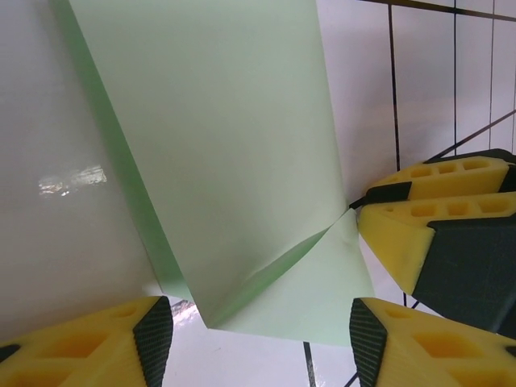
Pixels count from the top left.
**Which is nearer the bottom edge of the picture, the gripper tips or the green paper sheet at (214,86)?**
the gripper tips

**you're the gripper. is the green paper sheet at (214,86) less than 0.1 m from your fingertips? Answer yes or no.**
yes

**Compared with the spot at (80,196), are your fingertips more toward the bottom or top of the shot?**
bottom

